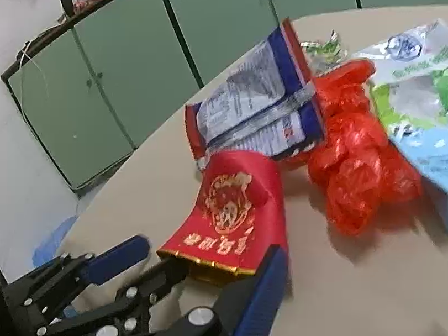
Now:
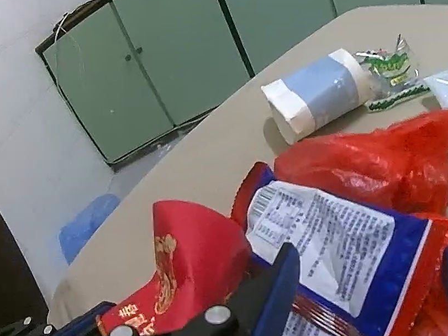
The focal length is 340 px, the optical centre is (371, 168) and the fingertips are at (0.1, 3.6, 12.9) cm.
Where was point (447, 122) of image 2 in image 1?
[361, 69]
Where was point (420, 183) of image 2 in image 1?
[348, 105]
